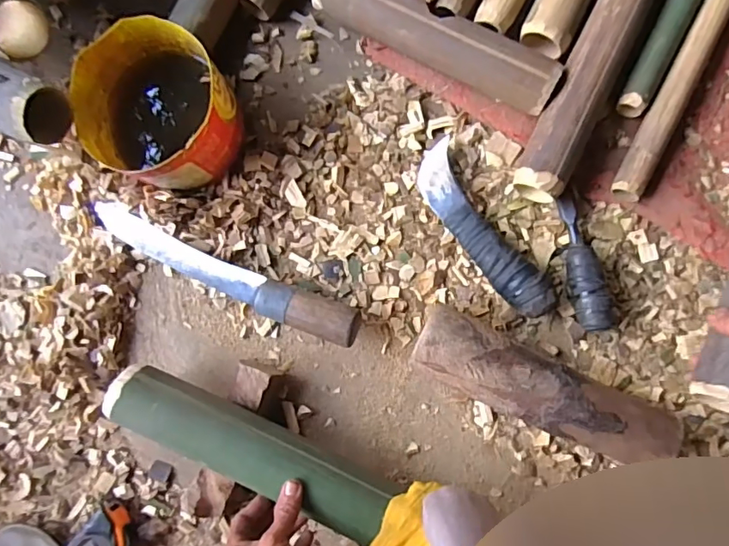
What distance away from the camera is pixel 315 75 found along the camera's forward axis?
0.596 metres

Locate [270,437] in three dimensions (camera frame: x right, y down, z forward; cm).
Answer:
(-8.8, 15.4, 48.4)

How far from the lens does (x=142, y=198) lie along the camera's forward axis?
57.5 centimetres

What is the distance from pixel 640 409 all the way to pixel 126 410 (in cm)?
48.8

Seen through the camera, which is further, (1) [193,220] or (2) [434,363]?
(1) [193,220]

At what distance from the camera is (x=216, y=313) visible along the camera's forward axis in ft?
1.909

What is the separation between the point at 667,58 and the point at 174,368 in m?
0.615

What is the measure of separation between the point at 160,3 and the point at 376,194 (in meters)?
0.345

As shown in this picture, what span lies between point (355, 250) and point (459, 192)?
0.129 metres

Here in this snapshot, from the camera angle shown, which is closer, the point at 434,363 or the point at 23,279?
the point at 434,363

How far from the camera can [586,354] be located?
0.550 meters

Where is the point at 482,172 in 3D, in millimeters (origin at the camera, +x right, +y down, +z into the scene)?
(130, -110, 572)

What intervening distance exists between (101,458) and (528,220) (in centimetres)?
54.1

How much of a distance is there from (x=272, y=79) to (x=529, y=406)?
44.9cm

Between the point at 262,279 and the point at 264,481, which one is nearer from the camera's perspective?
the point at 264,481

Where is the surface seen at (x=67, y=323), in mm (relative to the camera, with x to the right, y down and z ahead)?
(-325, 55, 567)

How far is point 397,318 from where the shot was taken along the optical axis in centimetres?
56.7

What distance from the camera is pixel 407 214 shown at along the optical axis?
575 mm

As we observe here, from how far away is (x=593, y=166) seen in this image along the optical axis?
0.553 meters

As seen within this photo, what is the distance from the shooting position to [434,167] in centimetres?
56.9

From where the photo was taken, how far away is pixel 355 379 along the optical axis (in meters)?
0.569
